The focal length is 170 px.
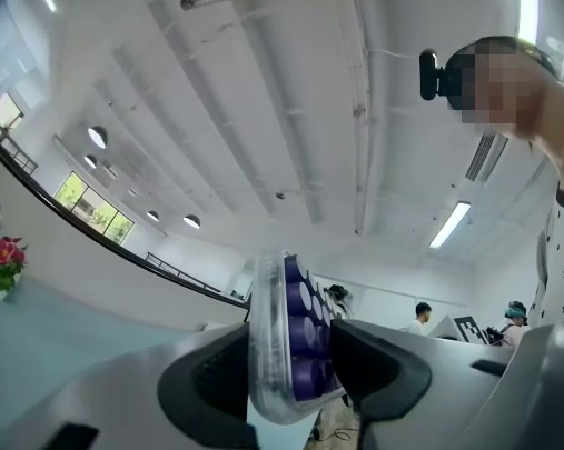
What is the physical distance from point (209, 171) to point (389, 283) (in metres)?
5.194

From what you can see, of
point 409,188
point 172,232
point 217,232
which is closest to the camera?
point 409,188

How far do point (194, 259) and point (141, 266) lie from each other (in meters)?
5.154

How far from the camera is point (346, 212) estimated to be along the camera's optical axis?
3.690m

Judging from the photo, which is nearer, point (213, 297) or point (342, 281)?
point (213, 297)

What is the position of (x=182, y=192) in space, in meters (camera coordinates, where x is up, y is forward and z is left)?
(1.080, 5.070, 3.206)

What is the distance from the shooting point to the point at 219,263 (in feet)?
15.453

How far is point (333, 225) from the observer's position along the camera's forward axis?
13.733 feet

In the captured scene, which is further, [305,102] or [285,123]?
[285,123]

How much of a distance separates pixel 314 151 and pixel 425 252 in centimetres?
320.3

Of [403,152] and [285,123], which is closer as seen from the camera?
[403,152]

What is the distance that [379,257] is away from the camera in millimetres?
3338

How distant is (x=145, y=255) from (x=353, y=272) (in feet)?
24.129

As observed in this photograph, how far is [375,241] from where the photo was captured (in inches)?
139.94

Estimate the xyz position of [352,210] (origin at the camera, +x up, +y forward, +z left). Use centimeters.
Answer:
(33.7, 353.0, -154.2)

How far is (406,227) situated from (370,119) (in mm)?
2390

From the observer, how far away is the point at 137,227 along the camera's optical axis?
5.394 m

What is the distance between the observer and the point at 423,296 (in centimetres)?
255.6

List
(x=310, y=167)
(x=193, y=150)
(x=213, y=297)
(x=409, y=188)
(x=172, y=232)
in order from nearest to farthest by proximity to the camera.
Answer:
(x=213, y=297) < (x=409, y=188) < (x=310, y=167) < (x=193, y=150) < (x=172, y=232)

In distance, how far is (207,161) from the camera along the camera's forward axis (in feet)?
13.272

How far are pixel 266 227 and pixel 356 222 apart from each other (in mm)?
2501

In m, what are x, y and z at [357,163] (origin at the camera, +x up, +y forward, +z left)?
(0.951, 2.361, -1.136)

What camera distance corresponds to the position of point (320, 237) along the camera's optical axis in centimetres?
413.3
